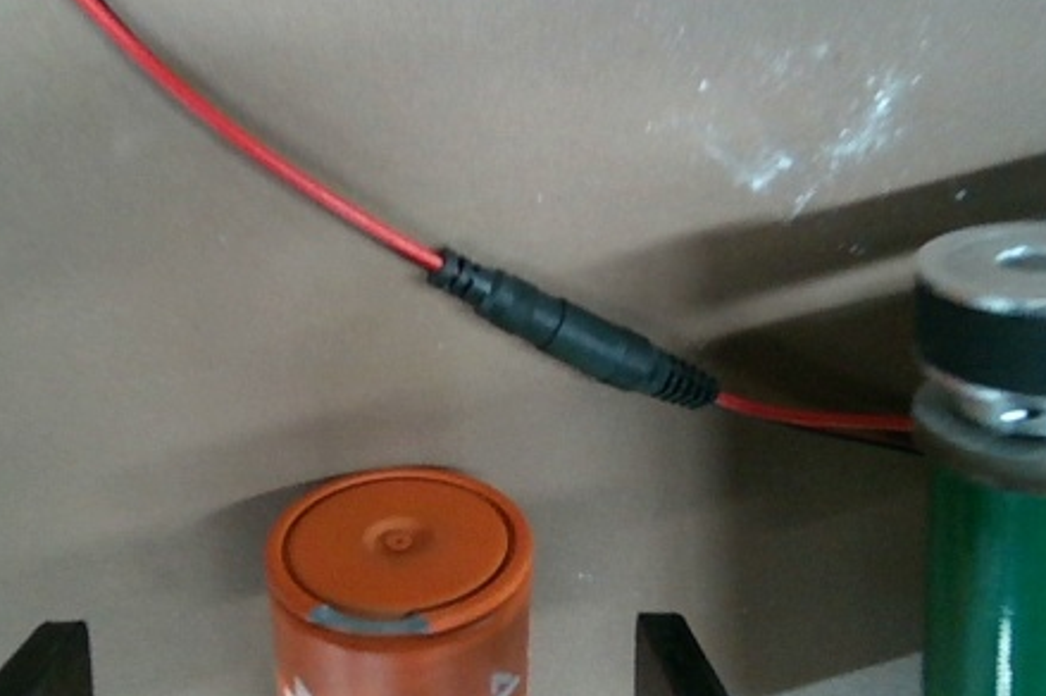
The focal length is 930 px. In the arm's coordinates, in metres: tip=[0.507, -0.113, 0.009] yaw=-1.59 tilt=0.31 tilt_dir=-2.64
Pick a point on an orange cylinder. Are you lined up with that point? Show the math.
Orange cylinder: at (396, 566)
Spot straight below the gripper: (368, 638)
Error right in the image ≈ 0.005 m
Error up in the image ≈ 0.020 m
Image right, in the arm's axes = (cos(yaw), sin(yaw)) = (cos(-1.59), sin(-1.59)) = (-0.019, -1.000)
Image up, in the arm's axes = (-sin(yaw), cos(yaw)) = (1.000, -0.019)
Move = error right × image right + error up × image up = 0.005 × (-0.019, -1.000) + 0.020 × (1.000, -0.019) = (0.020, -0.005) m
Goal = tip + move = (0.507, -0.113) + (0.020, -0.005) = (0.527, -0.118) m
Distance to move = √(0.020² + (-0.005)²) = 0.021 m
Lined up (within 0.02 m)? 0.021 ≥ 0.02, so no
